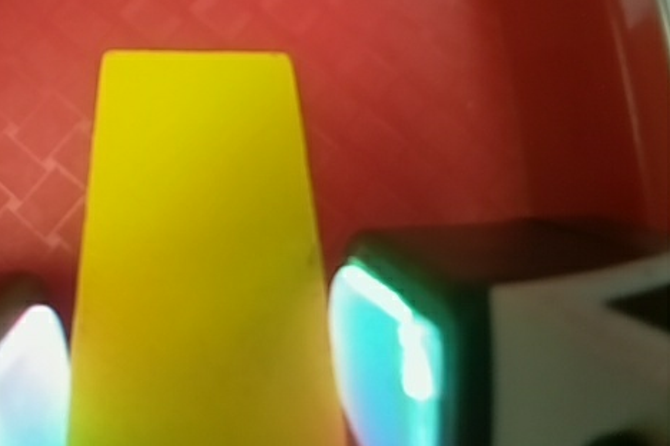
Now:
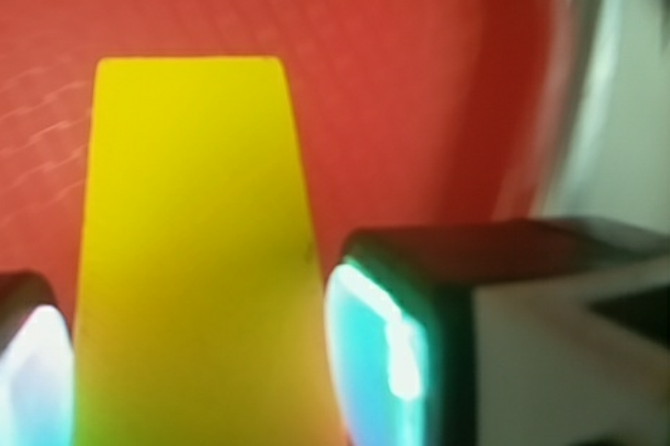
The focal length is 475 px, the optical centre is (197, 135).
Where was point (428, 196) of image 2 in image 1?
[489, 50]
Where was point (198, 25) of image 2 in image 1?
out of view
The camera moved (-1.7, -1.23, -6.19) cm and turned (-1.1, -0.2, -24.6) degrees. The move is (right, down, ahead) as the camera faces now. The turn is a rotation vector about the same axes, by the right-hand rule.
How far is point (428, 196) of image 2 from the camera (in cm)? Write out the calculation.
Match in image 1: (489, 50)
Lens distortion: too large to triangulate
Depth by eye ≈ 14.3 cm
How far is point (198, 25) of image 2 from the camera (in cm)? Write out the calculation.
Match in image 1: out of view, so can't triangulate
Depth by eye ≈ 14.3 cm
